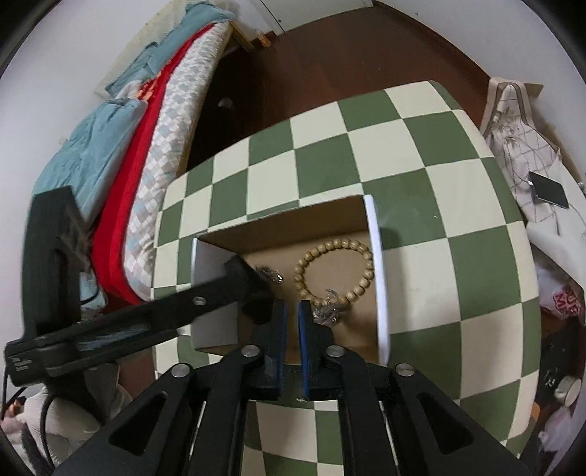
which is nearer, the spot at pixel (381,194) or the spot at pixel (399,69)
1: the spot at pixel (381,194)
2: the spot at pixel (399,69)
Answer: 1: the spot at pixel (381,194)
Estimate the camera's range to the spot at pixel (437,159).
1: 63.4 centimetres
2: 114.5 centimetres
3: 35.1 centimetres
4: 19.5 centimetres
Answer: 4: 19.5 centimetres
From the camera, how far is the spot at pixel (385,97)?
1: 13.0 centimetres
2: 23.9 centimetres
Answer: 2: 23.9 centimetres
